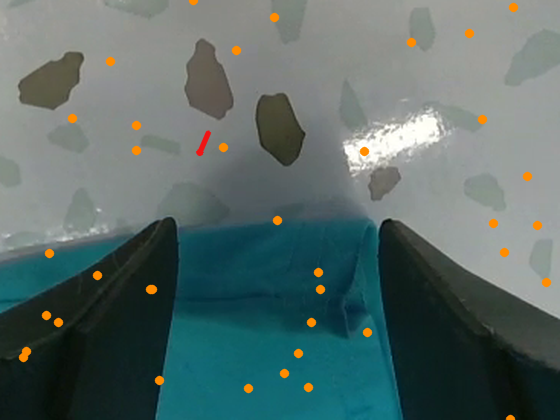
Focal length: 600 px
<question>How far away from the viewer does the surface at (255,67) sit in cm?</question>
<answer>15.7</answer>
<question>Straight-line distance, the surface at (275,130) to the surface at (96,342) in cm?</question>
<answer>9.0</answer>
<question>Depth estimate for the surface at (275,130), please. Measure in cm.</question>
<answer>16.3</answer>
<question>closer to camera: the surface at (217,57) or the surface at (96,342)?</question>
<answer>surface at (96,342)</answer>
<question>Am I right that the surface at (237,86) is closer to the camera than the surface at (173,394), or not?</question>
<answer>yes</answer>
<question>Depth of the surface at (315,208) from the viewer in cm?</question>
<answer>17.3</answer>
